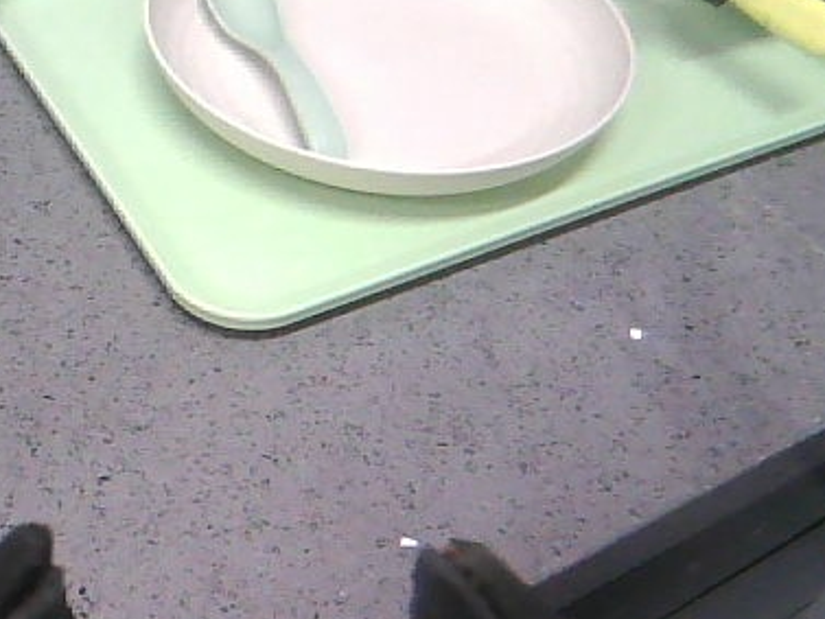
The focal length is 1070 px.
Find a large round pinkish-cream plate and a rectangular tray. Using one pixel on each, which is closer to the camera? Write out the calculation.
Large round pinkish-cream plate: pixel (469, 57), depth: about 51.9 cm
Rectangular tray: pixel (254, 246), depth: about 42.5 cm
Comparison: 42.5 < 51.9
Answer: rectangular tray
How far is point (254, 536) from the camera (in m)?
0.340
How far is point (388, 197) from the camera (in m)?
0.448
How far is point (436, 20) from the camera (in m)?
0.538
